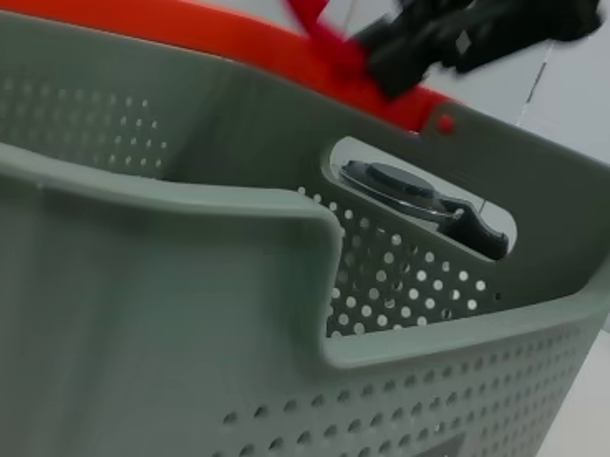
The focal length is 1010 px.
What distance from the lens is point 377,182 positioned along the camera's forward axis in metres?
0.642

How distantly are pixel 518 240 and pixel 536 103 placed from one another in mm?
565

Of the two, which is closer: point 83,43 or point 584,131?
point 83,43

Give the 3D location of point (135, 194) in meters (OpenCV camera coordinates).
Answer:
(-0.026, -0.005, 0.154)

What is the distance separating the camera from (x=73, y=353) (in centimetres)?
16.8

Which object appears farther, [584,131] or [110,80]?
[584,131]

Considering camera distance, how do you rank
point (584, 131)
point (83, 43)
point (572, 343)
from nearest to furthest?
point (572, 343), point (83, 43), point (584, 131)

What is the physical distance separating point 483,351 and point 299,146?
0.820ft

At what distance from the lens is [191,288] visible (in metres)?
0.179

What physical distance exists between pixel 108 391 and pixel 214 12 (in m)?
0.359

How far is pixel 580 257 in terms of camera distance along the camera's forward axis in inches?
17.32

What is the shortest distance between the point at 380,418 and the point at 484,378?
58mm

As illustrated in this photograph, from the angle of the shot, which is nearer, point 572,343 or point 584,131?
point 572,343

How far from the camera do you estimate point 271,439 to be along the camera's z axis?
0.743 feet

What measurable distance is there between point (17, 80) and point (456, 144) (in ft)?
0.669

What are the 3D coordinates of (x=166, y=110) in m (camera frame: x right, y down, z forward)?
(-0.070, -0.060, 0.507)

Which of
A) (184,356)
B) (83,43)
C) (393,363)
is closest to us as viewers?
(184,356)

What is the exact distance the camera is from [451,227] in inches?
25.14

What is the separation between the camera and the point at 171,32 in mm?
491

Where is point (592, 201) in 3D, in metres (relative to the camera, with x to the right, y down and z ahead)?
(0.122, -0.012, 0.439)

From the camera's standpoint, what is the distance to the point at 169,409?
0.631ft

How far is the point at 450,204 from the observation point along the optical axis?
0.656 metres
